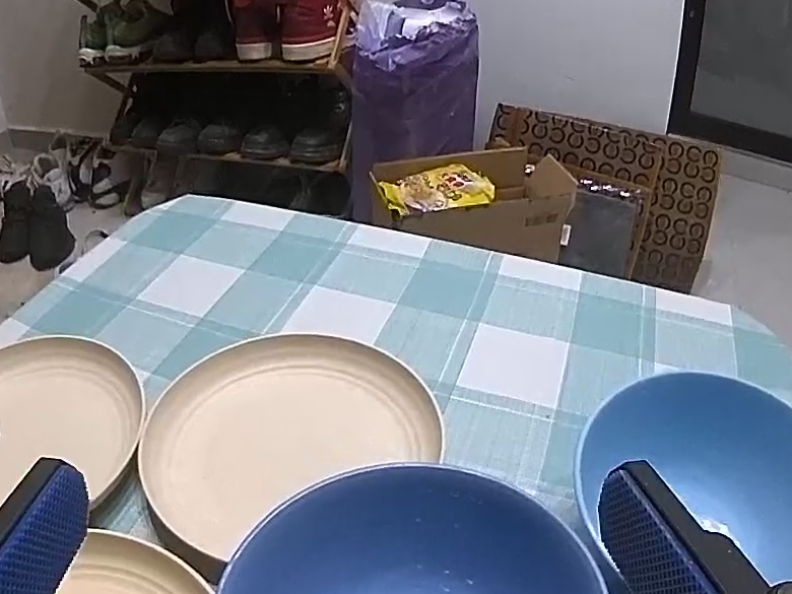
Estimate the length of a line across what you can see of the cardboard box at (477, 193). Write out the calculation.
True span ≈ 34.0 cm
Opposite edges: (372, 171), (567, 213)
Span in pixels = sqrt((567 - 372)^2 + (213 - 171)^2) = 199 px
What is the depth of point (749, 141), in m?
1.60
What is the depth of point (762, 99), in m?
1.52
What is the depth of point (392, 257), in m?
0.59
